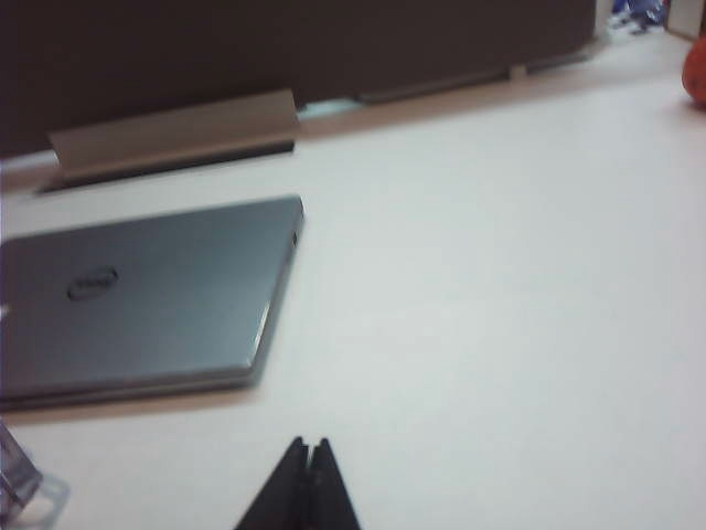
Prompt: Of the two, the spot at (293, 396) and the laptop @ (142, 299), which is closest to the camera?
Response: spot at (293, 396)

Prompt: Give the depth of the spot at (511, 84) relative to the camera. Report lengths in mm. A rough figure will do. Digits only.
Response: 718

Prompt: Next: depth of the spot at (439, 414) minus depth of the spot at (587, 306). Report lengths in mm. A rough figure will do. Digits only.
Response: -48

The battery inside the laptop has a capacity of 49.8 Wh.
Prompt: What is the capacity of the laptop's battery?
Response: 49.8 Wh

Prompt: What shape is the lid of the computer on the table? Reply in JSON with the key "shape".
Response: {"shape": "rectangular"}

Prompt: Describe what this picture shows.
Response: A closed grey laptop lies on a white tabletop in front of a large dark panel on a stand, with part of a round orange object at the right edge and a dark gripper tip at the bottom.

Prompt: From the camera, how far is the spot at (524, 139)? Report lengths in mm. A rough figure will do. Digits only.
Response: 550

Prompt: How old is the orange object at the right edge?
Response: I can't tell its age from the photo.

